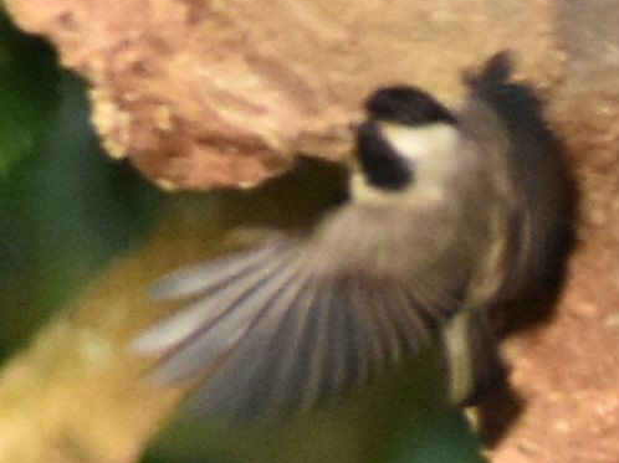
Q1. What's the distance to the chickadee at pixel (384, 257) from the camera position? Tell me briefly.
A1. Along the camera's viewing axis, the chickadee at pixel (384, 257) is 15.9in out.

